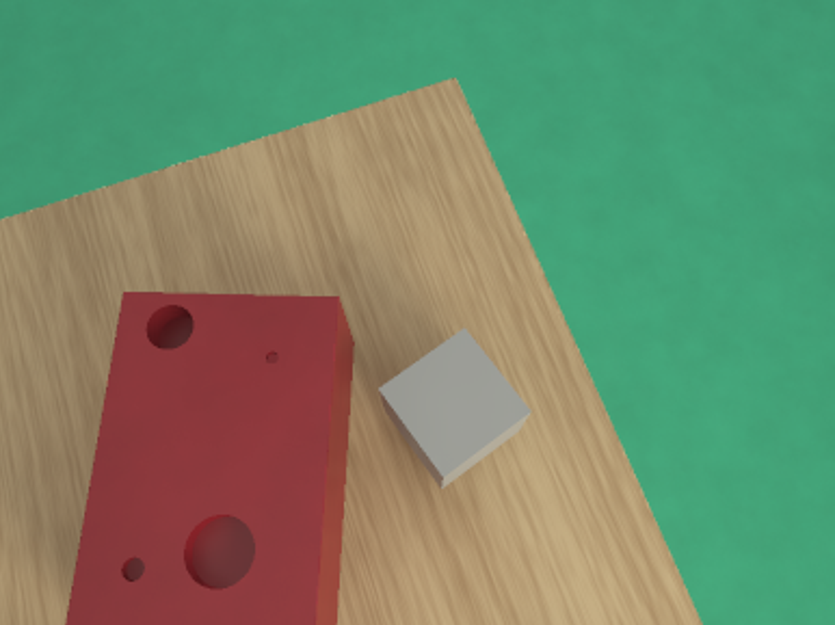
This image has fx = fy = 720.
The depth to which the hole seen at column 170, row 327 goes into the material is 0.017 meters.
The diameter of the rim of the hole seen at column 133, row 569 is 0.010 meters.
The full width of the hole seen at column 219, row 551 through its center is 0.031 meters.
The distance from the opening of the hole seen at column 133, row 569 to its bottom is 0.005 meters.
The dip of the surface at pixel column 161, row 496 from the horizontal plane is 0°.
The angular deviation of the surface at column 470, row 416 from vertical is 90°.
